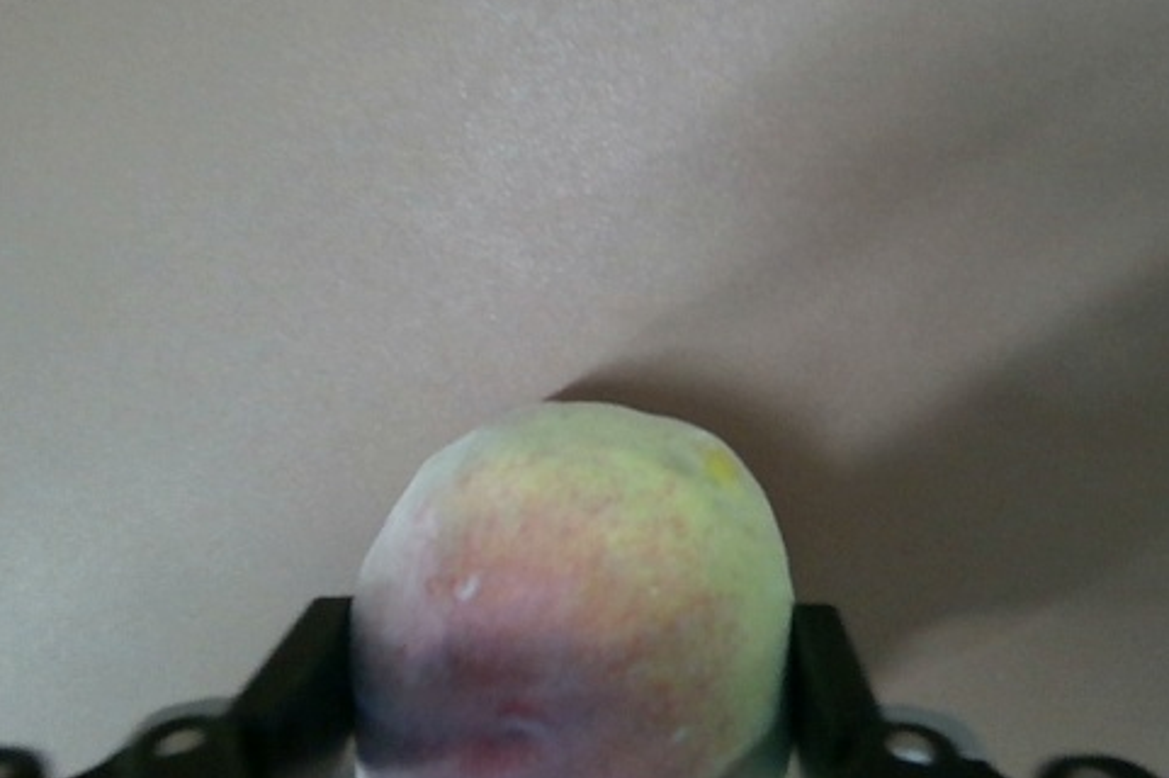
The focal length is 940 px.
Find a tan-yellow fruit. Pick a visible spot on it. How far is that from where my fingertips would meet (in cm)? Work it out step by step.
Where the fingertips would meet: at (580, 640), depth ≈ 16.4 cm
Tan-yellow fruit: at (569, 616), depth ≈ 13.0 cm
Forward = object depth - fingertip depth = 13.0 - 16.4 = -3.4 cm
Right of the fingertips ≈ 0.1 cm
Down from the fingertips ≈ -1.6 cm
Straight-line distance = √(forward² + right² + down²) = √((-3.4)² + 0.1² + (-1.6)²) = 3.8 cm
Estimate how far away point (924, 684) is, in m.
0.175
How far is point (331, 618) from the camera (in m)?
0.144
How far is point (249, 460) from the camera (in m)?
0.202
